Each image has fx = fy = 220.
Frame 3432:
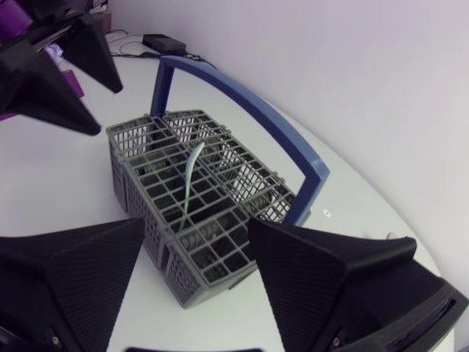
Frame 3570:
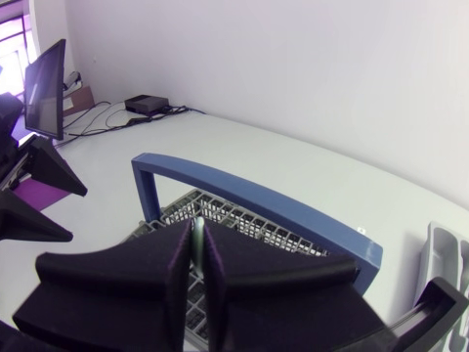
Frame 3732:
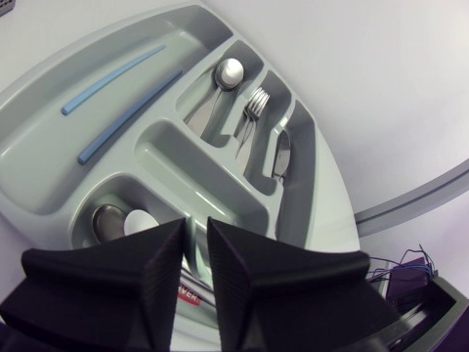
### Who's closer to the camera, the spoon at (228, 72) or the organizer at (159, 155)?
the organizer

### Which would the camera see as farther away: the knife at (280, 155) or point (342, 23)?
point (342, 23)

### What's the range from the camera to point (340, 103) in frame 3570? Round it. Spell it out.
twenty-one inches

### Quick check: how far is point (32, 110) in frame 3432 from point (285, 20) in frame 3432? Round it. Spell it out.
twenty-nine inches

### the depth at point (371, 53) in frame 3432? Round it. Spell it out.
eighteen inches

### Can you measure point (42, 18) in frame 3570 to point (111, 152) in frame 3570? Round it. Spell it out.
eighty-nine inches

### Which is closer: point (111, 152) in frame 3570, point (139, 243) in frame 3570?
point (139, 243) in frame 3570

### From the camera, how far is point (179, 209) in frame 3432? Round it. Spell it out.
seven inches

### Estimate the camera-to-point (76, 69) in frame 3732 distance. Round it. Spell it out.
five inches

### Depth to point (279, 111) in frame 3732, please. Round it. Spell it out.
thirteen inches

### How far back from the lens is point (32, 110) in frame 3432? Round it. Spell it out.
four inches

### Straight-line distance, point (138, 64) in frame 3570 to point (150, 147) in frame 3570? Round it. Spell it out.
twenty-seven inches

